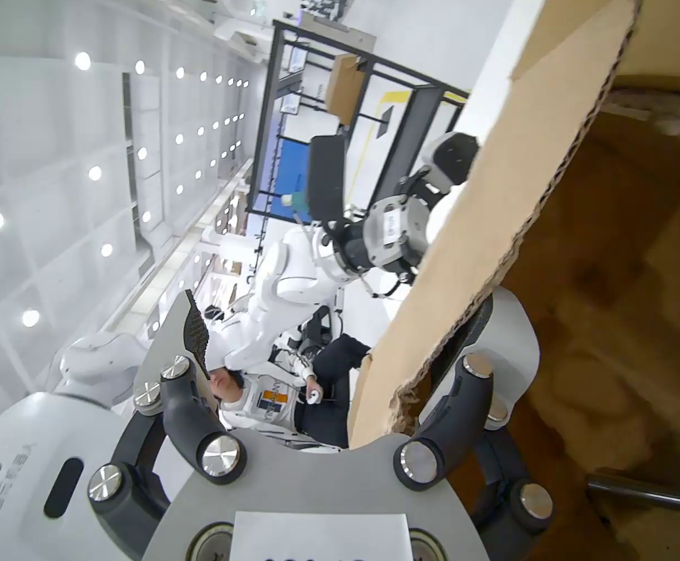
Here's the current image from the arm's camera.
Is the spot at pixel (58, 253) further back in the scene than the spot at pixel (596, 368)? yep
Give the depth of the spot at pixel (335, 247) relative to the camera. 0.30 metres
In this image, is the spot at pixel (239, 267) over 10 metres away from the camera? nope
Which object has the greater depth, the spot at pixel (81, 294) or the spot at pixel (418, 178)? the spot at pixel (81, 294)
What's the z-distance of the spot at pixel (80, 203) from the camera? 3.62 metres
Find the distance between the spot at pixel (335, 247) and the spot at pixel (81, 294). 5.36 metres
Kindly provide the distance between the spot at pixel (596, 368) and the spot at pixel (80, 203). 5.47 metres
